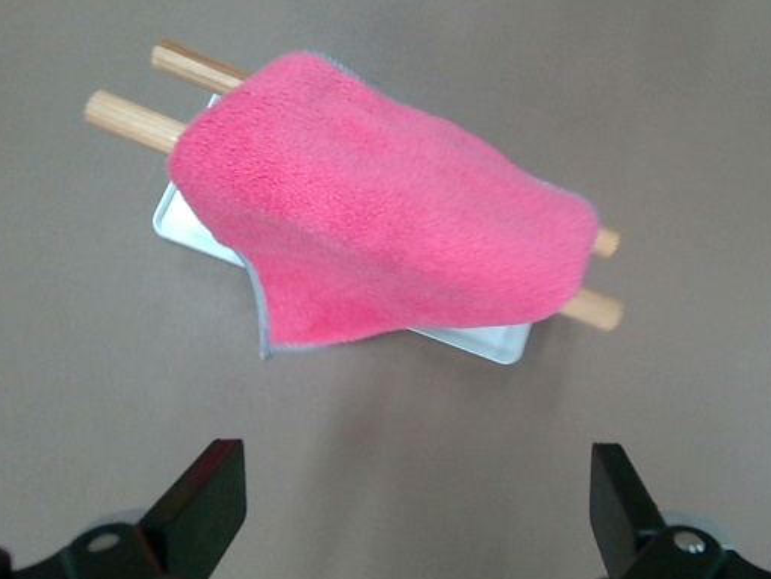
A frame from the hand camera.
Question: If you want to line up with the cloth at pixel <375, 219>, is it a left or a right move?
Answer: Left

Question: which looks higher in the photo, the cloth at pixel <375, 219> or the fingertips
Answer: The cloth at pixel <375, 219>

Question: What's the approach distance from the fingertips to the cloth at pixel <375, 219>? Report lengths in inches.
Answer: About 3.1 inches

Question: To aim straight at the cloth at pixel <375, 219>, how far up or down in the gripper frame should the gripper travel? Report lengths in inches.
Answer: 2.4 inches up

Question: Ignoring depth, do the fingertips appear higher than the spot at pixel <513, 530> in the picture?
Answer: Yes

